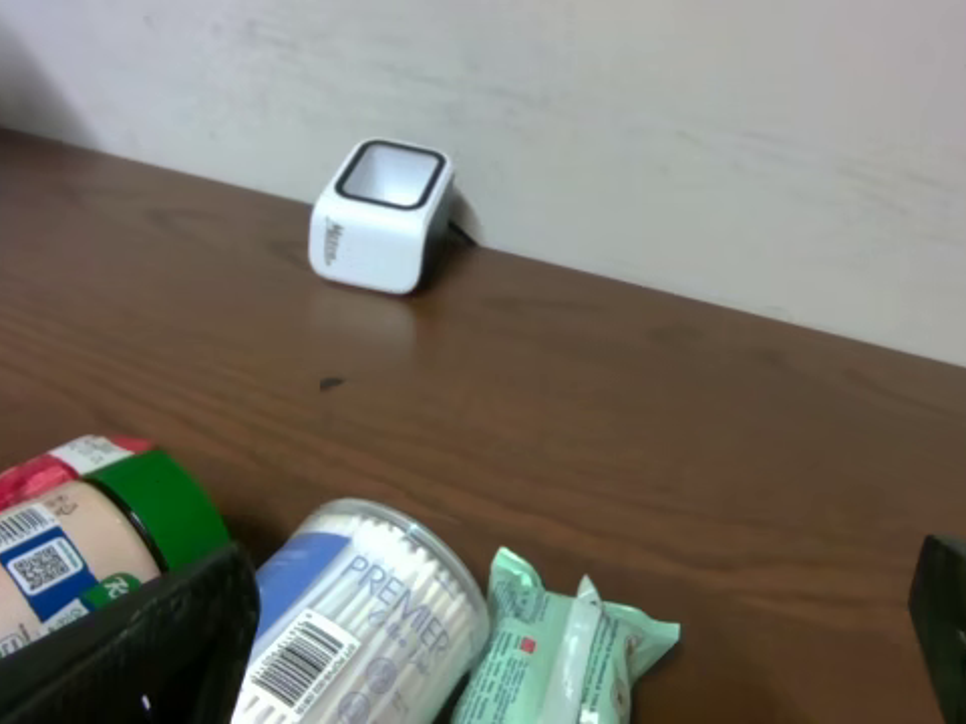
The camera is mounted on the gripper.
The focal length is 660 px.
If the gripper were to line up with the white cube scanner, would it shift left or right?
left
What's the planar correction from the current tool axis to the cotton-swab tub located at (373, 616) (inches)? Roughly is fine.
left 2 inches, down 3 inches
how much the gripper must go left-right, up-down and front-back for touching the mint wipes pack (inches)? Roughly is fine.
right 0 inches, down 5 inches, forward 4 inches
